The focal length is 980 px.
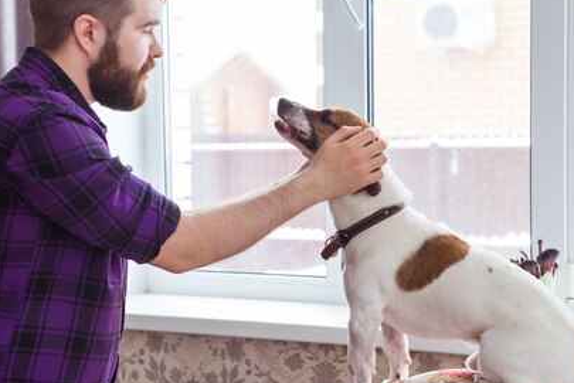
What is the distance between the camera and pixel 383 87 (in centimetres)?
231

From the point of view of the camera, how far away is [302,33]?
2.42m

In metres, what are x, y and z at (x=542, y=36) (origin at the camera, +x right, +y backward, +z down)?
(0.54, -2.09, -0.33)

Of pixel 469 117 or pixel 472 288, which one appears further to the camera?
pixel 469 117

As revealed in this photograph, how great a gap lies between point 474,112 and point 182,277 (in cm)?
88

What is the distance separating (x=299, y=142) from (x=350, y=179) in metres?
0.12

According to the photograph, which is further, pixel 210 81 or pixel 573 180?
pixel 210 81

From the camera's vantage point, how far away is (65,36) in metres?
1.49

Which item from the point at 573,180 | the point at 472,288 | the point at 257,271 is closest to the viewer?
the point at 472,288

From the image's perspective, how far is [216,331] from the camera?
2187 mm

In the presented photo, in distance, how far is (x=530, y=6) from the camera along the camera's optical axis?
2.12 meters

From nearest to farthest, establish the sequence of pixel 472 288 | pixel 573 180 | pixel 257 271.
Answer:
pixel 472 288 → pixel 573 180 → pixel 257 271

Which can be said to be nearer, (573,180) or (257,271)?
(573,180)

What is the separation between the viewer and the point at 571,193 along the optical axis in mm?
2113

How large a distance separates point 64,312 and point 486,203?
1130 millimetres

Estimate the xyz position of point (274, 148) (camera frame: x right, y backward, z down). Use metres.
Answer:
(-0.03, -2.48, -0.11)

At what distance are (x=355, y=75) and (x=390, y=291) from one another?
0.95m

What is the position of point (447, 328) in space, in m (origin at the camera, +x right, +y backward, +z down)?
(0.24, -1.47, 0.20)

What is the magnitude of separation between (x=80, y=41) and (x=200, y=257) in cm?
38

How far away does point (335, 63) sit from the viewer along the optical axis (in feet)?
7.68

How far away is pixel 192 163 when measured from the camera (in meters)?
2.59

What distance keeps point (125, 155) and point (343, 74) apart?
2.06 feet

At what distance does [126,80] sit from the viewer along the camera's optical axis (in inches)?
60.3
